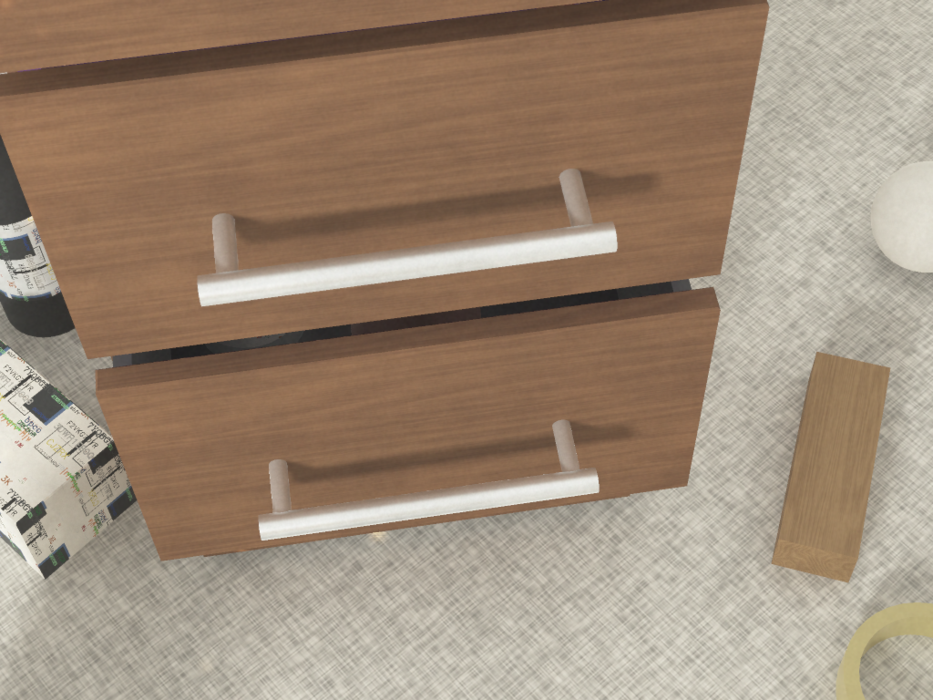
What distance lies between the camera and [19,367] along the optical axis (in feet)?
3.064

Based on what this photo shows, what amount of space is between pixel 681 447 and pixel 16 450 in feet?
1.290

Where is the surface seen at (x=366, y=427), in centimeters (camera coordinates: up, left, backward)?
(-3.3, 4.3, -67.7)

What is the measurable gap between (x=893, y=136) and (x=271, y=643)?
55.9 cm

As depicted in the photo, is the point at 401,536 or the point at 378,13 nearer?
the point at 378,13

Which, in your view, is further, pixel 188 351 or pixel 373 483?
pixel 188 351

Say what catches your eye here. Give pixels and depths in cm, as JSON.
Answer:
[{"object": "block", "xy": [832, 468], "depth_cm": 92.7}]

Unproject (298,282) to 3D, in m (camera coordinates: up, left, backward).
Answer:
(0.023, 0.058, -0.544)

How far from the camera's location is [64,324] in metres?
1.025

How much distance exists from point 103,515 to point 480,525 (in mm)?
224

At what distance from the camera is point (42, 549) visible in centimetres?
90.9

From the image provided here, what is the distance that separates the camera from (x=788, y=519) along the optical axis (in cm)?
90.9

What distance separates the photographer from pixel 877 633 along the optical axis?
2.887ft

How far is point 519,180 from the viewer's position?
57.0cm

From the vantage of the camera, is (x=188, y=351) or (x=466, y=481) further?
(x=188, y=351)

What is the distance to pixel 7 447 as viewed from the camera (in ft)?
2.963

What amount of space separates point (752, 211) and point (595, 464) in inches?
15.69

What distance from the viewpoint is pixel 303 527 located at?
26.37 inches
